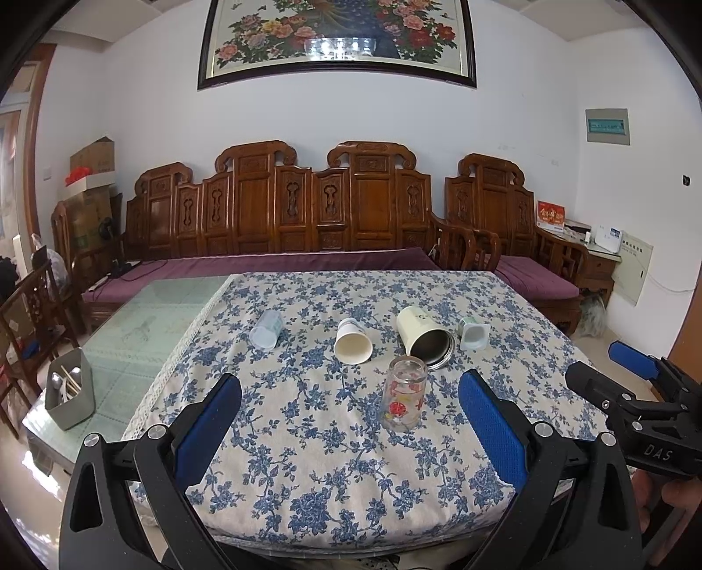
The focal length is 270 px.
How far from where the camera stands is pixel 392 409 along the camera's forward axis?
352mm

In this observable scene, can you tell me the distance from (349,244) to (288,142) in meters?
0.744

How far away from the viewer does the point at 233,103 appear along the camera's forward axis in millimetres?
1254

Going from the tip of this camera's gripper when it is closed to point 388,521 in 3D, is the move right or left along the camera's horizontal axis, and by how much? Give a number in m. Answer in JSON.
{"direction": "right", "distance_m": 0.045}

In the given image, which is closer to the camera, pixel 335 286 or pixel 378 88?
pixel 335 286

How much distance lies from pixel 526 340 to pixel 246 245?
148.5 centimetres

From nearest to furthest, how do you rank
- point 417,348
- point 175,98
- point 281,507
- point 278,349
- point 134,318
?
point 281,507
point 417,348
point 278,349
point 134,318
point 175,98

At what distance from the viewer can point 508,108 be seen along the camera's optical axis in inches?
50.44

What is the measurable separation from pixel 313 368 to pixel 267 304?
0.299 meters

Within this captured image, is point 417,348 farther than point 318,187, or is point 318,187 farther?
point 318,187

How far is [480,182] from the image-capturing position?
4.828ft

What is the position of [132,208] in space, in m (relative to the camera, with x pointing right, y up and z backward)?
(-1.589, 0.653, -1.410)

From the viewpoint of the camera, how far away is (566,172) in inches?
55.97

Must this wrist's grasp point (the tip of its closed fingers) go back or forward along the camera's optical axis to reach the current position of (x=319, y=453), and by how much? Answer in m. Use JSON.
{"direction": "forward", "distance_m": 0.201}

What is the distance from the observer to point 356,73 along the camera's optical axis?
1.218 metres

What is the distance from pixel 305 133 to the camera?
1386 millimetres

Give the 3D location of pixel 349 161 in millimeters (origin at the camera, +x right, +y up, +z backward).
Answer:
(-8, 809, -1451)

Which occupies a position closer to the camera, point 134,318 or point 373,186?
point 134,318

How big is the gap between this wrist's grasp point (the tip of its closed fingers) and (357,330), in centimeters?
37.4

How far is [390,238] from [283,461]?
1.398 m

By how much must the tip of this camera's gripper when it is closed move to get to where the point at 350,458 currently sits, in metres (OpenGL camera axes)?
(0.000, -0.187, -0.194)

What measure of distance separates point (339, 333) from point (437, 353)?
198 mm

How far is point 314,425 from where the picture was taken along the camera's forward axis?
0.379 meters

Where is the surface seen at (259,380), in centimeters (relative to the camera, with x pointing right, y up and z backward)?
(-16.6, -15.2, -46.1)

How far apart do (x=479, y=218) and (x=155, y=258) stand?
2174mm

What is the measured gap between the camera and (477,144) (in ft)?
4.641

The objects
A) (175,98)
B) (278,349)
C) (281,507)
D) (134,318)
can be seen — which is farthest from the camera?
(175,98)
